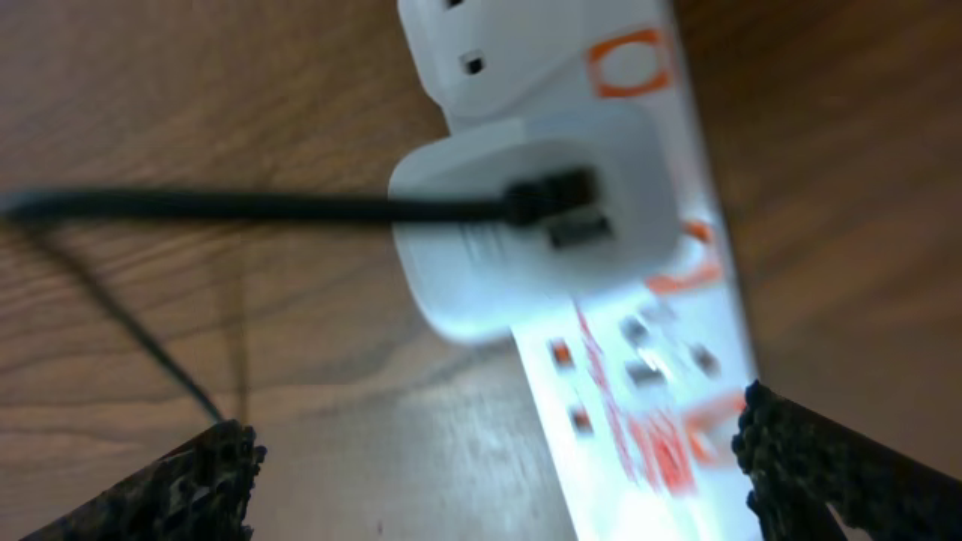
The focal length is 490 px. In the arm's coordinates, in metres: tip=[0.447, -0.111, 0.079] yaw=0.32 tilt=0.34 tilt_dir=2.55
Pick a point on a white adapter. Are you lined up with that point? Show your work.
White adapter: pixel (489, 272)
Spot straight below the gripper: (516, 352)
Error right in the picture ≈ -0.003 m
Error up in the picture ≈ 0.030 m
Picture right, in the arm's axes = (cos(yaw), sin(yaw)) = (cos(0.32), sin(0.32)) = (0.949, 0.315)
Picture up, in the arm's axes = (-sin(yaw), cos(yaw)) = (-0.315, 0.949)
Move = error right · picture right + error up · picture up = -0.003 · (0.949, 0.315) + 0.030 · (-0.315, 0.949) = (-0.012, 0.028) m
New position = tip + move = (0.447, -0.111) + (-0.012, 0.028) = (0.435, -0.083) m
Length of the move = √((-0.012)² + 0.028²) = 0.030 m
Lined up (within 0.02 m)? 0.030 ≥ 0.02, so no
